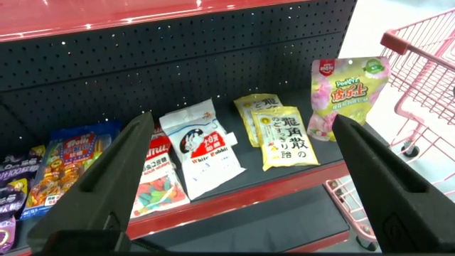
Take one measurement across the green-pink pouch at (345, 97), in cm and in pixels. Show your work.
Real size ≈ 15.5 cm
Edges: (311, 95), (376, 100)
Size in the image = √((376 − 311)² + (100 − 95)²) = 65 px
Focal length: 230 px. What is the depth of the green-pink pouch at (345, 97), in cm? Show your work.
Distance from the camera = focal length × real size / size in the image = 230 × 15.5 / 65 = 54.8 cm
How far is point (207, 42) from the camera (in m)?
0.569
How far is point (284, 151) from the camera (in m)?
0.548
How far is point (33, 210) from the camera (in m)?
0.465
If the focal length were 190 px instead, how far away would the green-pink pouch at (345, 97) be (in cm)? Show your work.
Distance from the camera = focal length × real size / size in the image = 190 × 15.5 / 65 = 45.3 cm
